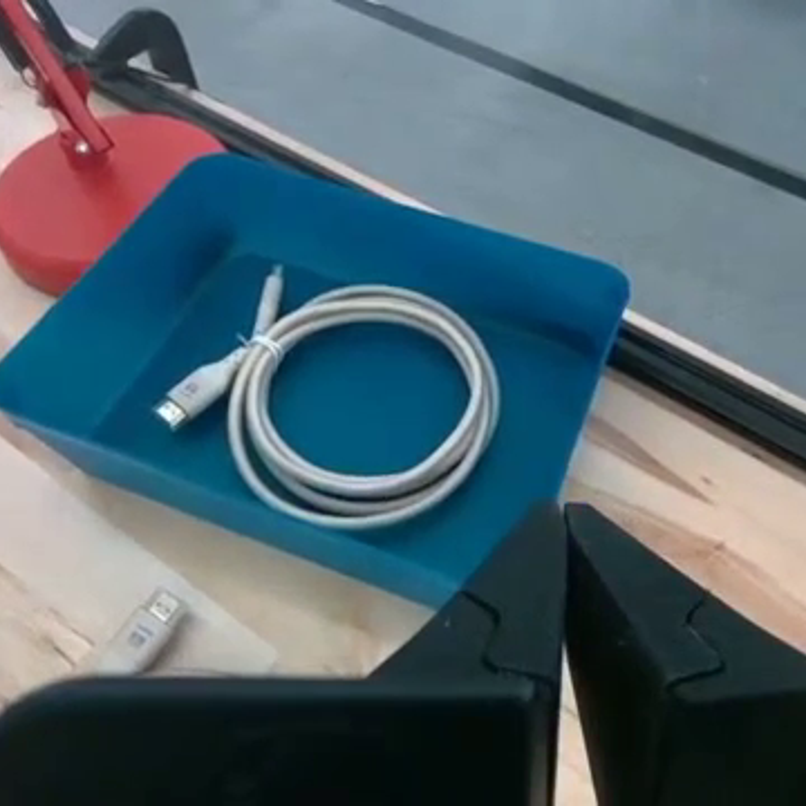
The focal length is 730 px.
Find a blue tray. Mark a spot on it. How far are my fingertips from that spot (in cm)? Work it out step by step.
Where the fingertips would meet: pixel (566, 530), depth ≈ 10.9 cm
Blue tray: pixel (151, 316), depth ≈ 40.2 cm
Ahead = object depth − fingertip depth = 40.2 − 10.9 = 29.3 cm
Right of the fingertips ≈ -20.2 cm
Down from the fingertips ≈ -6.8 cm
Straight-line distance = √(ahead² + right² + down²) = √(29.3² + (-20.2)² + (-6.8)²) = 36.2 cm
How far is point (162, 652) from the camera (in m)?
0.324
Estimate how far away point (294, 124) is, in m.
1.936
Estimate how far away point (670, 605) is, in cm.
7.0
